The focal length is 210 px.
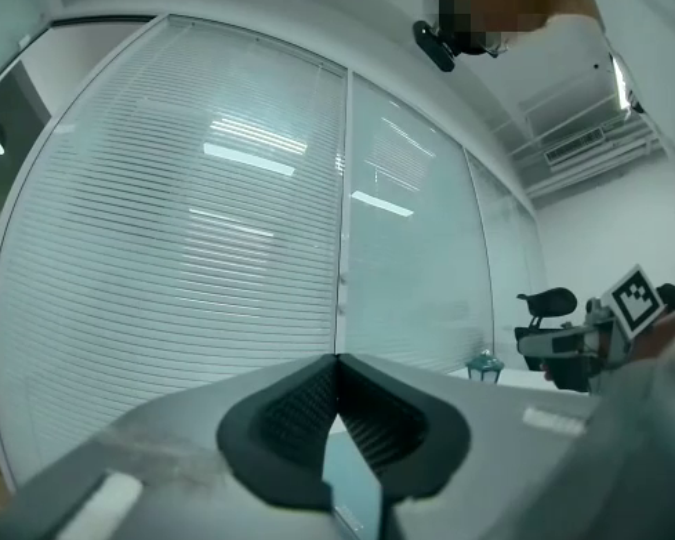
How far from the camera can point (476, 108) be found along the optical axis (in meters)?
1.483

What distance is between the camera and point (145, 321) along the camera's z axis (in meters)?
0.380

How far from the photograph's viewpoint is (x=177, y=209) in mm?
441

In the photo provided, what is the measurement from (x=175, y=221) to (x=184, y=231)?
3.5cm

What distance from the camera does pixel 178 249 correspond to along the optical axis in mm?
438

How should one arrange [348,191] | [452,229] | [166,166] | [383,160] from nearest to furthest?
[166,166], [348,191], [383,160], [452,229]

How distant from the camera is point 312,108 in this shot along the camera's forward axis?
0.678 metres

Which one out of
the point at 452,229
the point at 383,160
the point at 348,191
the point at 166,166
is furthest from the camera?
the point at 452,229

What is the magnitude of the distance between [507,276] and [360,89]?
4.749ft

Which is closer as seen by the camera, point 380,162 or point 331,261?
point 331,261

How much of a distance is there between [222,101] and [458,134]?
152.7 cm

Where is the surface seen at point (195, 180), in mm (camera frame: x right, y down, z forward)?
(-392, -240, 468)

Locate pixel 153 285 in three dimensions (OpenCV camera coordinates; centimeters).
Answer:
(-43.6, 4.8, 40.0)

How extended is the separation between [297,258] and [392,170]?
583 millimetres

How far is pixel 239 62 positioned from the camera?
548mm

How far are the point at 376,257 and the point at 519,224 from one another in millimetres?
1684

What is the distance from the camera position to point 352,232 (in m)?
0.687

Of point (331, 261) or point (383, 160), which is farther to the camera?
point (383, 160)

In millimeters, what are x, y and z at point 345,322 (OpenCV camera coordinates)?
(26, 161, 633)

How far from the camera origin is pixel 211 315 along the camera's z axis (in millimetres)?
465

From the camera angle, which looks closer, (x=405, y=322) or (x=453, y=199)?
(x=405, y=322)

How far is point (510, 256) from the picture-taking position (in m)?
1.257

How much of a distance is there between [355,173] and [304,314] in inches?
21.05
